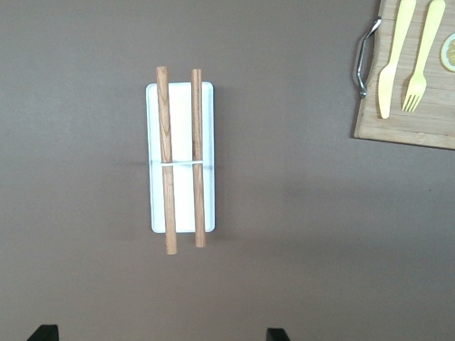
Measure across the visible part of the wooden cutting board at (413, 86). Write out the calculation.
Real size ≈ 18.3 cm
Edges: (413, 18), (413, 143)
Apparent size = 143 − 18 = 125 px
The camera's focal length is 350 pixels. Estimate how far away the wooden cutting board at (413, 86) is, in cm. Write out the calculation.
Depth = focal length × real size / apparent size = 350 × 18.3 / 125 = 51.2 cm
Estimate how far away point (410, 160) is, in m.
0.57
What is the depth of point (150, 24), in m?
0.54
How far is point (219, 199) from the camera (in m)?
0.59
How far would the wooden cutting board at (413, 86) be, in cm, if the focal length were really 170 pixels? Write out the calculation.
Depth = focal length × real size / apparent size = 170 × 18.3 / 125 = 24.9 cm
